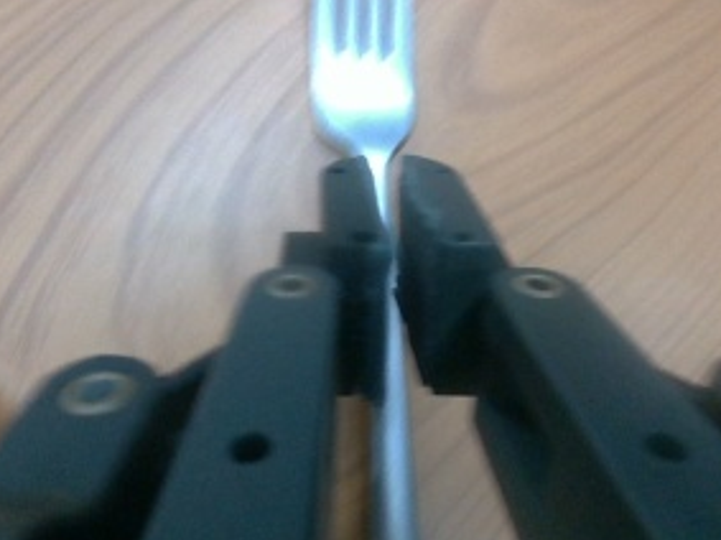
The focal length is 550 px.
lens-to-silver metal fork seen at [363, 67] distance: 5.2 inches
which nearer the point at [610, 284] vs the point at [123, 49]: the point at [123, 49]
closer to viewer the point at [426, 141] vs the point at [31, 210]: the point at [31, 210]
